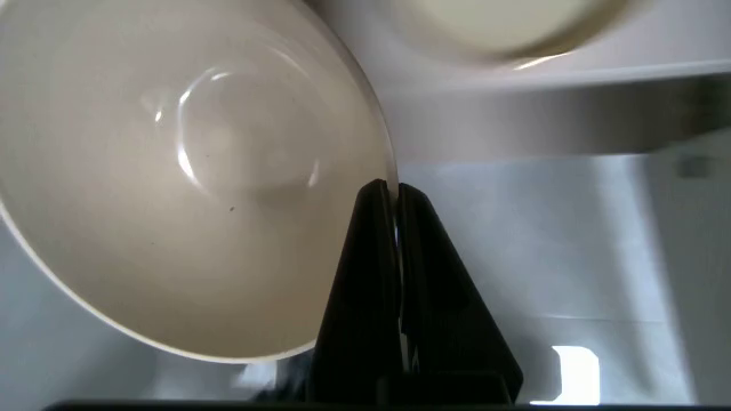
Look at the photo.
Question: What's the distance from my viewpoint to the spot at pixel (x=497, y=293)?
Answer: approximately 640 millimeters

Question: If you measured straight from the spot at pixel (x=562, y=122) to the spot at pixel (x=217, y=377) with a ruler, what would you get?
Answer: approximately 765 millimeters

Question: depth of the spot at pixel (x=217, y=377) relative to the spot at pixel (x=555, y=230), how much more
Answer: approximately 121 millimeters

